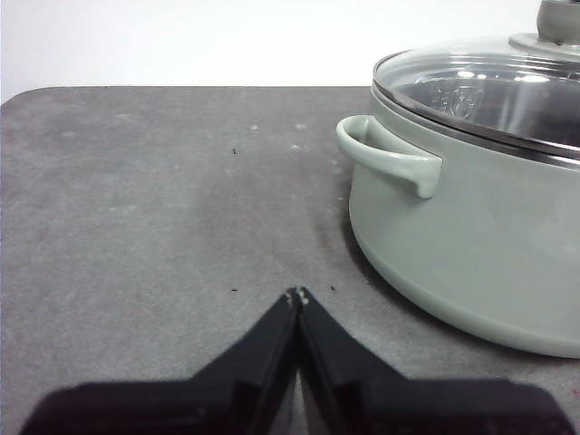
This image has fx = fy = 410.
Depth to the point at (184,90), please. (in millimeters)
713 mm from the camera.
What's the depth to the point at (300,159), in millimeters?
That's 489 mm.
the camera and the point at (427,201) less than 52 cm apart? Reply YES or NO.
YES
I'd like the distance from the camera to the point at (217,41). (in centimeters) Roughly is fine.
About 70 cm from the camera.
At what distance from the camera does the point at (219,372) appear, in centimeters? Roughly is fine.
The depth is 8 cm.
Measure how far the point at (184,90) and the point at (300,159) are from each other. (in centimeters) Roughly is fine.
Roughly 34 cm.
